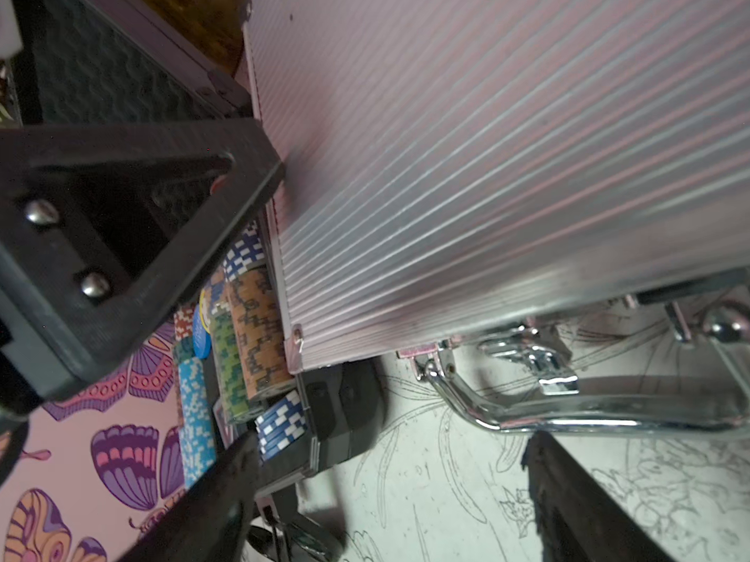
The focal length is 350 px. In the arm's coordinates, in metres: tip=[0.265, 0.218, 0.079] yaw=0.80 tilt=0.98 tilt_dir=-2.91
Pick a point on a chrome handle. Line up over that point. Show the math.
Chrome handle: pixel (748, 412)
Where the gripper would land: (536, 390)
Offset right in the image: about 0.061 m
Offset up in the image: about 0.015 m, after correcting for the viewing angle (in raw pixels, the point is below the landing spot)
Image right, in the arm's axes = (cos(yaw), sin(yaw)) = (cos(0.80), sin(0.80)) = (0.697, 0.717)
Image up, in the arm's axes = (-sin(yaw), cos(yaw)) = (-0.717, 0.697)
Move = offset right * image right + offset up * image up = 0.061 * (0.697, 0.717) + 0.015 * (-0.717, 0.697) = (0.032, 0.054) m
New position = tip + move = (0.265, 0.218) + (0.032, 0.054) = (0.297, 0.272) m
Length of the move = sqrt(0.032^2 + 0.054^2) = 0.063 m
Lined up already (within 0.02 m)? 0.063 >= 0.02, so no
